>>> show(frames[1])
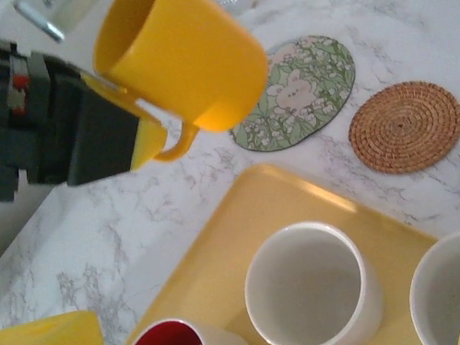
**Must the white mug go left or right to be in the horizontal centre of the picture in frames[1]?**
left

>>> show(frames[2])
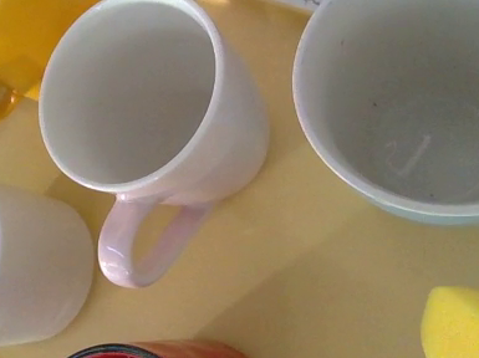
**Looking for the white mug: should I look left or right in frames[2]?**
left

